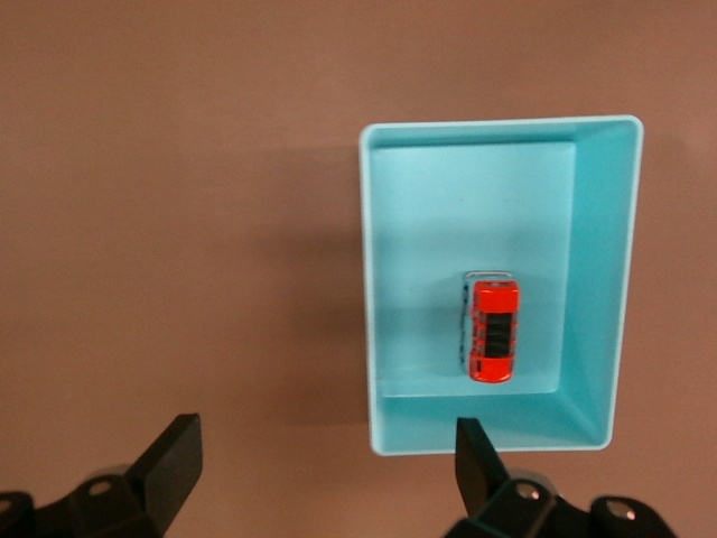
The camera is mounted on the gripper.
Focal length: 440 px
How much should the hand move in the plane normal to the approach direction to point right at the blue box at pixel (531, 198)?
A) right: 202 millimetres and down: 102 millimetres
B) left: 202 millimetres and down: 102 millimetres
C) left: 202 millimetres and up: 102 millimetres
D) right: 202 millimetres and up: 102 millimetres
D
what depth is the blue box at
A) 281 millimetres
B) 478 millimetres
B
